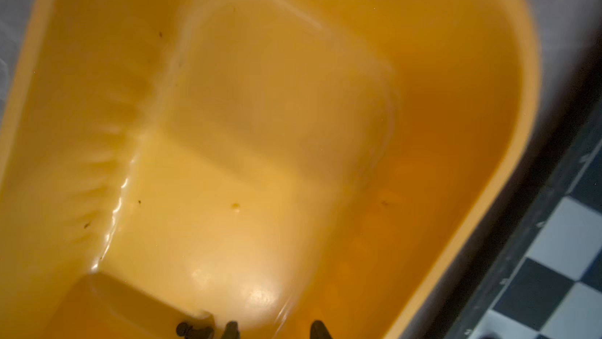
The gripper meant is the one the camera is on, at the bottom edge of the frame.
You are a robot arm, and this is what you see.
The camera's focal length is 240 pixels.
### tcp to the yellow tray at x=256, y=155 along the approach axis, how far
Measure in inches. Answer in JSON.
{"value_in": 3.2}

